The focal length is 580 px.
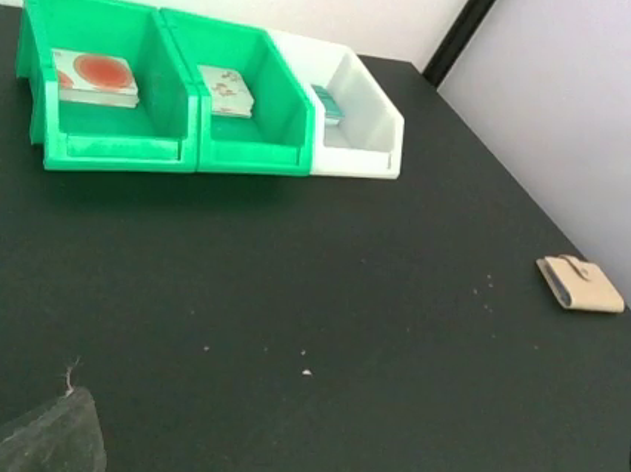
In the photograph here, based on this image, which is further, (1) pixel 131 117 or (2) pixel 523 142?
(2) pixel 523 142

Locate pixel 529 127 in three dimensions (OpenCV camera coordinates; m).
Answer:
(0.337, -0.170, 0.889)

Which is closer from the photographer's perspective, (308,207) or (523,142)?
(308,207)

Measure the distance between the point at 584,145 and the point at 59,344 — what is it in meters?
0.737

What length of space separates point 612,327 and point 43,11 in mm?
694

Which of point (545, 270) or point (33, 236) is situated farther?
point (545, 270)

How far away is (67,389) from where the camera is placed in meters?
0.372

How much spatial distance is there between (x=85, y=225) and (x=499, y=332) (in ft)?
1.308

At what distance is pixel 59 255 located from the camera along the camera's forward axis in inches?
17.07

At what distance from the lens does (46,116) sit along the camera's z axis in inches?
17.42

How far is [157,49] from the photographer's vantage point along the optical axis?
1.814 ft

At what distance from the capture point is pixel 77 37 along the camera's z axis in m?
0.573

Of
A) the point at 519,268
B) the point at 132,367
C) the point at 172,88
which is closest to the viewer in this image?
the point at 132,367

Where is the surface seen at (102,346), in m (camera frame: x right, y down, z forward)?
(-0.140, 0.074, 0.399)

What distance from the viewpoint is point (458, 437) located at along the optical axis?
469 millimetres

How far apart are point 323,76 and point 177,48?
234mm

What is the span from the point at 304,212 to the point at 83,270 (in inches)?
8.65

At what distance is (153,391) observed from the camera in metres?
0.392

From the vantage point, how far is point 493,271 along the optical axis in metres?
0.651

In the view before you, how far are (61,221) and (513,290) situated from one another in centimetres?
46.0

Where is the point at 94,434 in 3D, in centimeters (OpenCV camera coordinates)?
(-3.6, 3.2, 9.8)

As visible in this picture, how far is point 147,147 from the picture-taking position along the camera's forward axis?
1.626ft

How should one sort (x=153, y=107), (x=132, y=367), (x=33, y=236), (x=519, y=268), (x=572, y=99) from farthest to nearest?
(x=572, y=99) > (x=519, y=268) > (x=153, y=107) > (x=33, y=236) > (x=132, y=367)
